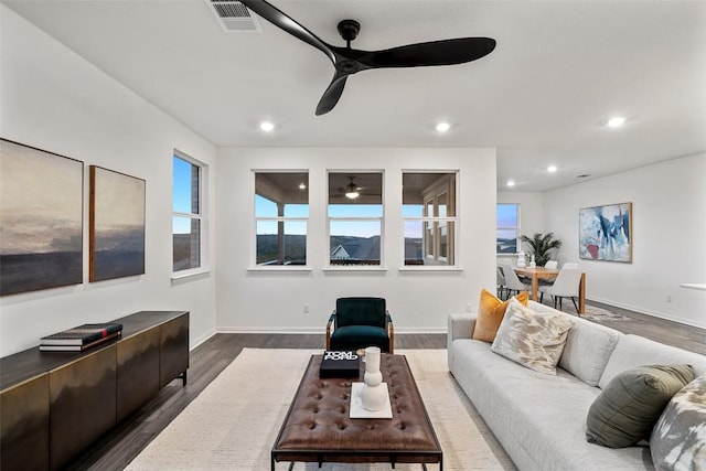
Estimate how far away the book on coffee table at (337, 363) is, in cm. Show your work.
Edges: (320, 364), (360, 364)
True size ≈ 28.7 cm
Size in pixels = 360 − 320 = 40 px
Focal length ≈ 330 px
Depth = focal length × true size ÷ size in pixels = 330 × 28.7 ÷ 40 = 236.8 cm
